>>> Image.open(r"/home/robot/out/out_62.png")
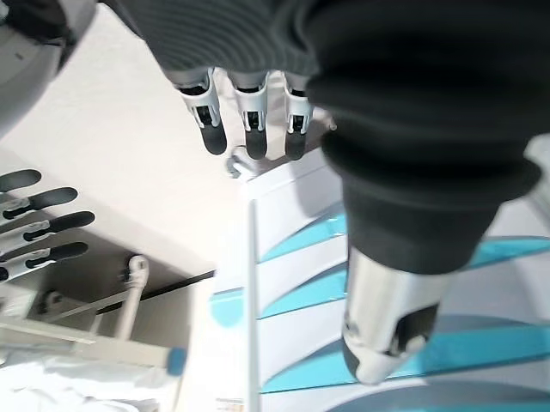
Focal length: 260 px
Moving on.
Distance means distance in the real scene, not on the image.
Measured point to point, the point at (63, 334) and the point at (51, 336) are 39 mm apart.
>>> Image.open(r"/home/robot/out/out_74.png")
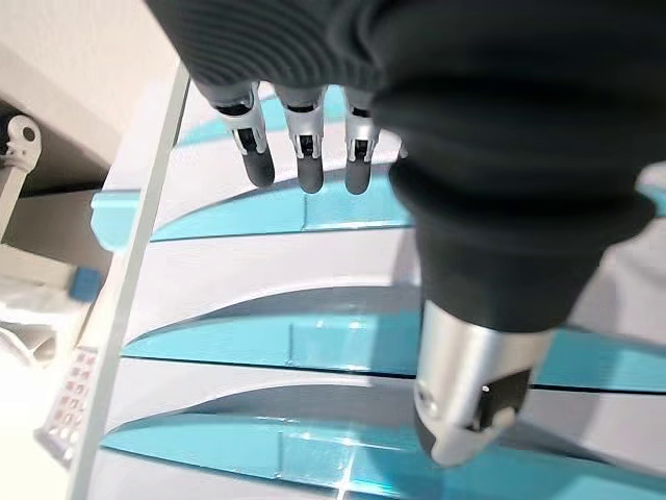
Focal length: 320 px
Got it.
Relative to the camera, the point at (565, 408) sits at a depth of 161 mm.
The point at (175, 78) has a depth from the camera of 384 mm.
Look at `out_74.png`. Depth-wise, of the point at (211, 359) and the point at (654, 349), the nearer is the point at (654, 349).
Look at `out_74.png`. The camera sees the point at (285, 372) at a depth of 207 mm.
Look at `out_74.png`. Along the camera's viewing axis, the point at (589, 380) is 162 mm out.
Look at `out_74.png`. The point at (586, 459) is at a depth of 150 mm.
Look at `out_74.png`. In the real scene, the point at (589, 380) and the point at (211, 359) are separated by 224 mm, point to point.
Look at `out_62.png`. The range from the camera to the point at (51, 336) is 927 mm.
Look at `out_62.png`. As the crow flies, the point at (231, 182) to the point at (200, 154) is 149 mm.
